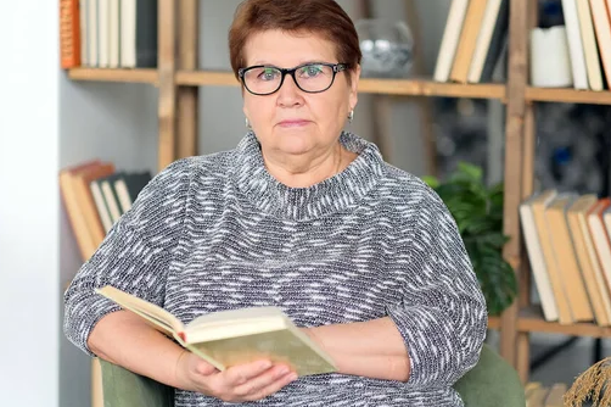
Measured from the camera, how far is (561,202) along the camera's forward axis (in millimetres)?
4831

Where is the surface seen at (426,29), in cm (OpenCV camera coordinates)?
(43, -62, 684)

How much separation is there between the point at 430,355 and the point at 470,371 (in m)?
0.34

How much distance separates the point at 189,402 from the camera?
10.3 ft

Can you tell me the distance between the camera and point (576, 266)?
15.5ft

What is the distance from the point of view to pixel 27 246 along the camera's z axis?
4934 mm

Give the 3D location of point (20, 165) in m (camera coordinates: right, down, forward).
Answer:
(-0.74, -0.10, 4.91)

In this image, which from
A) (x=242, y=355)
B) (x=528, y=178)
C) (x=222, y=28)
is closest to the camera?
(x=242, y=355)

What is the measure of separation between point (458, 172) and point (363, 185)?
11.4 ft

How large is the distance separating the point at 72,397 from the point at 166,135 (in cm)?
74

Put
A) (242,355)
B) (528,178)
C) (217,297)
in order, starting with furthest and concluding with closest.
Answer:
(528,178)
(217,297)
(242,355)

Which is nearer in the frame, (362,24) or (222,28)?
(362,24)

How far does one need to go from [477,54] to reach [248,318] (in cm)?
237

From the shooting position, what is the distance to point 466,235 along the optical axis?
15.9ft

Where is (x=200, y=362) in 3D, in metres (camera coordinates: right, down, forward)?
(-0.16, 0.24, 2.84)

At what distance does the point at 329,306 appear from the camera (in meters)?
3.14

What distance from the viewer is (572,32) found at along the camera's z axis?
4539 millimetres

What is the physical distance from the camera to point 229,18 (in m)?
6.52

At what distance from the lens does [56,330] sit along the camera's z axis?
4.93 m

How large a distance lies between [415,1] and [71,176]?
2322 millimetres

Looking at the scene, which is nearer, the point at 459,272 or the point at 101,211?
the point at 459,272

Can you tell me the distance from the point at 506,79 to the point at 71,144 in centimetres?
115
